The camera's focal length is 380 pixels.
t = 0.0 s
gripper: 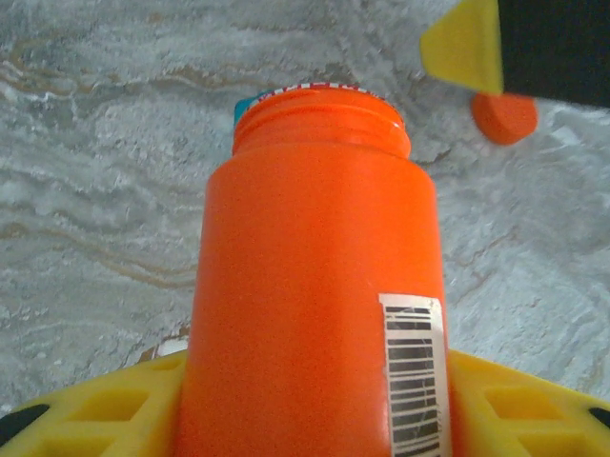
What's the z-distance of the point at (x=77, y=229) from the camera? roughly 17.1 centimetres
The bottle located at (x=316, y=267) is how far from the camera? roughly 6.3 centimetres
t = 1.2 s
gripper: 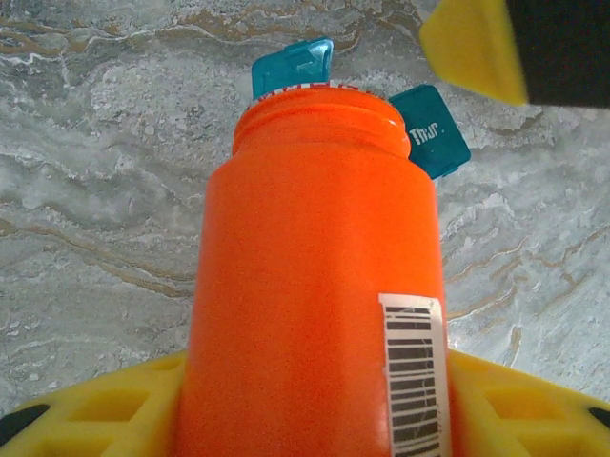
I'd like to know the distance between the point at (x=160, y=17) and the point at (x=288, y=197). roughly 14.6 centimetres
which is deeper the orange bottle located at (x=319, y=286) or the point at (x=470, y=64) the point at (x=470, y=64)
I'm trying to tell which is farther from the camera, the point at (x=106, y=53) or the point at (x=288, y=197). the point at (x=106, y=53)
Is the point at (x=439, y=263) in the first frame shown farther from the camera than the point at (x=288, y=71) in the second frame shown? no
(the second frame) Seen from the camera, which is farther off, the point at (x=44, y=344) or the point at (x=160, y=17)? the point at (x=160, y=17)
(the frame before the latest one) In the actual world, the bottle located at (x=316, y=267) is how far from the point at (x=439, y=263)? roughly 2.9 centimetres
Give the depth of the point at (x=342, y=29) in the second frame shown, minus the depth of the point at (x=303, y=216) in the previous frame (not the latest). 11.9 centimetres
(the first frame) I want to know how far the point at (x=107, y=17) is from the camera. roughly 20.4 centimetres
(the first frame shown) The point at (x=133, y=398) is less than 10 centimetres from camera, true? yes
